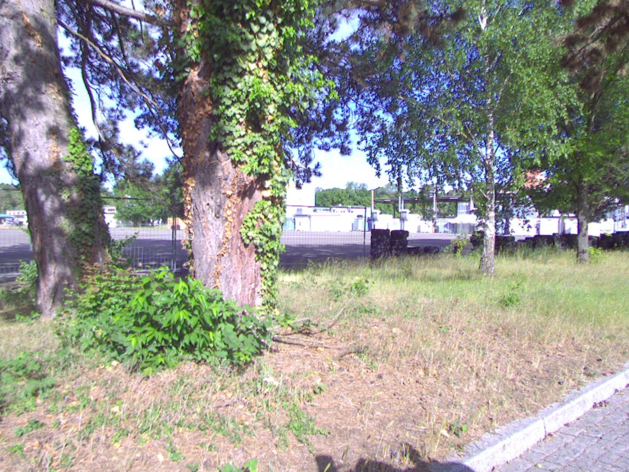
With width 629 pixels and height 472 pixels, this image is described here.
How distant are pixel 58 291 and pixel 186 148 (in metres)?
2.27

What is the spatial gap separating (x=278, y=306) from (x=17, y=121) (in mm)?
3721

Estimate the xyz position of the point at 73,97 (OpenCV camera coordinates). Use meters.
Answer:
(-3.01, -1.66, 6.26)

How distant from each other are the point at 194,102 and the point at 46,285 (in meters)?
2.64

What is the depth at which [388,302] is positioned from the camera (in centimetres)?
761

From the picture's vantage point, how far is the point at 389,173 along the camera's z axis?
13928 mm

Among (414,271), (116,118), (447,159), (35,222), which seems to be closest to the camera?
(35,222)

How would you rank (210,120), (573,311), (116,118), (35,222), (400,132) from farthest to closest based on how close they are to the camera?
(400,132), (116,118), (573,311), (35,222), (210,120)

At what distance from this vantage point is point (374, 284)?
9137 millimetres

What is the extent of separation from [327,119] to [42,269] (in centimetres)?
932

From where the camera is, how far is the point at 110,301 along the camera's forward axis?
4638 millimetres

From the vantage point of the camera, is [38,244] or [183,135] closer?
[183,135]

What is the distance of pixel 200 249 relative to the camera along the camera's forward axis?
4678 mm

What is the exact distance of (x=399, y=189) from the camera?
14064 millimetres

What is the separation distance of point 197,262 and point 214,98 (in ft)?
4.72

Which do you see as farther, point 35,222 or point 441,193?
point 441,193

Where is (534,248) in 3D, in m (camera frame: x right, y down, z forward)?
(8.75, 0.45, 21.83)

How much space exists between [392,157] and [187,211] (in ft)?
27.9

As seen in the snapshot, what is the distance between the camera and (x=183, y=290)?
4283mm

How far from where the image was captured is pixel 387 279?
1052 centimetres

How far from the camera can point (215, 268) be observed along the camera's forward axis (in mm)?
4585

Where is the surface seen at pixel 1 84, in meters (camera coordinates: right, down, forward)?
(-3.57, -1.68, 5.68)
